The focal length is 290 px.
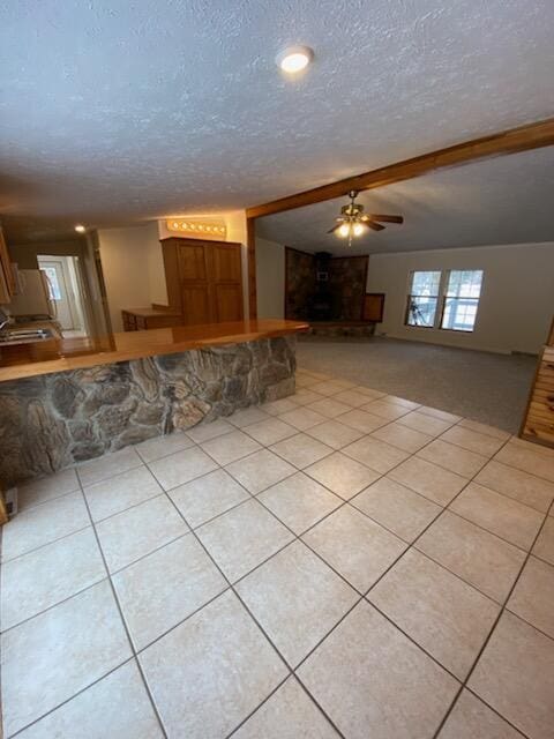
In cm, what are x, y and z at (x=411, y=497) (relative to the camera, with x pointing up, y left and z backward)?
(-83, -88, -193)

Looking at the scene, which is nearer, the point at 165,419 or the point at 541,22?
the point at 541,22

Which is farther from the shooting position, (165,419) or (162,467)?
(165,419)

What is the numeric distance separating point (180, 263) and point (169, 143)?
2.70 m

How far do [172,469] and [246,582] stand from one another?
108 cm

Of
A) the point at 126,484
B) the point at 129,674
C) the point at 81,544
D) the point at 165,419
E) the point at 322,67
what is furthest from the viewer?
the point at 165,419

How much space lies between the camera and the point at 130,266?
17.0 ft

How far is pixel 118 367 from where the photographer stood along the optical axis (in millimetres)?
2369

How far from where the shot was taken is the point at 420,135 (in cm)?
204

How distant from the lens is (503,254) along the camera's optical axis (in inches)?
220

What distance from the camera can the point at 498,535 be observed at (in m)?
1.65

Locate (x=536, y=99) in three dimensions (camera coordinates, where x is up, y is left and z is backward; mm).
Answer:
(1489, -1432, -1628)

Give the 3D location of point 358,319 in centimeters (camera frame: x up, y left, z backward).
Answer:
(136, -220, -795)

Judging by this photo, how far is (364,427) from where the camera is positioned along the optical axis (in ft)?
9.30

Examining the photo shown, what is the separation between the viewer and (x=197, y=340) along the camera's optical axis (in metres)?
2.52

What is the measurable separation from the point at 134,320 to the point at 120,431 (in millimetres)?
2880

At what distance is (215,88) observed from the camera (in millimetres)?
1377

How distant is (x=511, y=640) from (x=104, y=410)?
8.90 feet

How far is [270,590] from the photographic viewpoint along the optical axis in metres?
1.35

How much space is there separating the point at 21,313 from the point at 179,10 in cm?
595

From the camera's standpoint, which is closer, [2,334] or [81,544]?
[81,544]

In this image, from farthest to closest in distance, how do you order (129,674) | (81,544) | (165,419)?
(165,419)
(81,544)
(129,674)

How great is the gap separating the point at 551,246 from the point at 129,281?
7.37 metres
